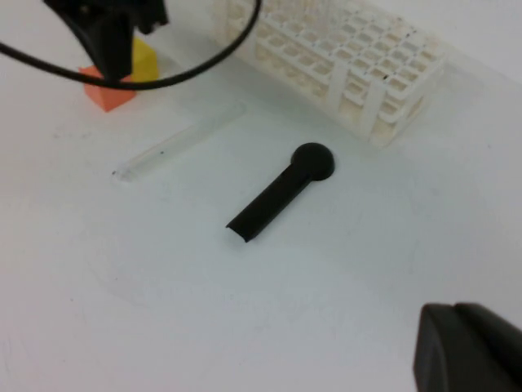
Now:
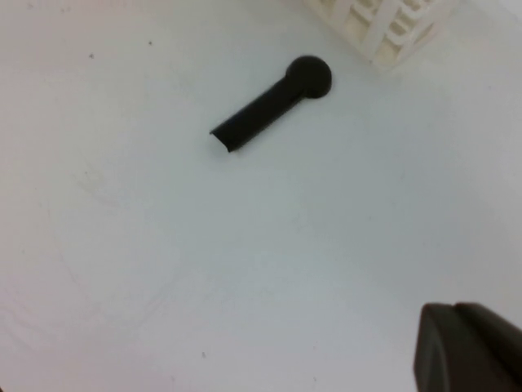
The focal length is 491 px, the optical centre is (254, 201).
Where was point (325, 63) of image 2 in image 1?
[325, 147]
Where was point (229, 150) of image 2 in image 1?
[246, 240]
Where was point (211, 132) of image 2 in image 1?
[227, 226]
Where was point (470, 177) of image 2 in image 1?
[483, 236]
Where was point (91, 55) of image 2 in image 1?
[114, 171]
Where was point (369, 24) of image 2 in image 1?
[361, 107]
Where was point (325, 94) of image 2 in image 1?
[331, 174]
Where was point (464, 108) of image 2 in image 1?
[467, 169]
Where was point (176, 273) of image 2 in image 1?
[208, 366]
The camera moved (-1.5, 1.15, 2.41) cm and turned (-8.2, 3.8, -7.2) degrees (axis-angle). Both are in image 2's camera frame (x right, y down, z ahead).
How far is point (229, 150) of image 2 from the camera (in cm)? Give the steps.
Same point in image 1: (246, 240)
Lens distortion: small
With the camera's turn undone = (246, 240) rotated by (8.2, -3.8, 7.2) degrees = (213, 166)
Shift in x = 213 - 229 = -16 px
Pixels from centre = 213 - 254 = -41 px
Depth = (focal length · move right - pixels from centre · move ahead) / shift = (491 · (-1.5) - (-41) · 2.41) / (-16) = (-736.5 - (-98.81)) / (-16) = -637.69 / (-16) = 39.9 cm
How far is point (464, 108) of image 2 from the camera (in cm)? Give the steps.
Same point in image 1: (467, 169)
Lens distortion: small
With the camera's turn undone = (467, 169) rotated by (8.2, -3.8, 7.2) degrees = (439, 124)
Shift in x = 439 - 464 = -25 px
Pixels from centre = 439 - 254 = 185 px
Depth = (focal length · move right - pixels from centre · move ahead) / shift = (491 · (-1.5) - 185 · 2.41) / (-25) = (-736.5 - 445.85) / (-25) = -1182.35 / (-25) = 47.3 cm
